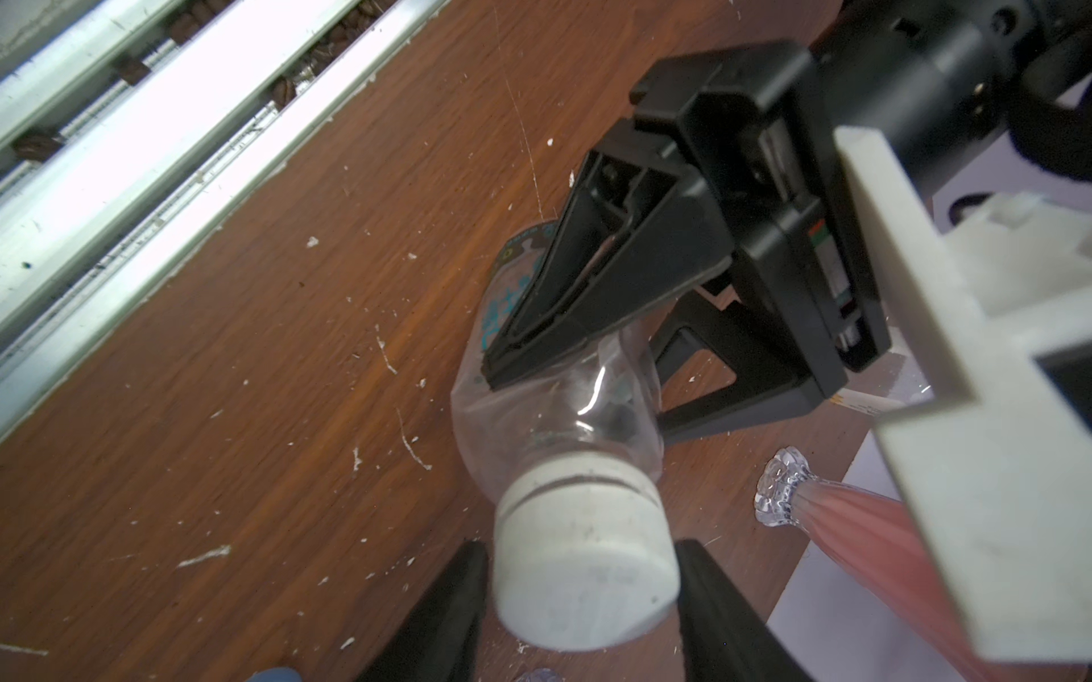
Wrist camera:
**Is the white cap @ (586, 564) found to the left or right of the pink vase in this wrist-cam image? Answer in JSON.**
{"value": "left"}

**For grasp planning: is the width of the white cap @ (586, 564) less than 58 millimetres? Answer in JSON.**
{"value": true}

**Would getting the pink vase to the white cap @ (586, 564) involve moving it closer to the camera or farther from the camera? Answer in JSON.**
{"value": "closer"}

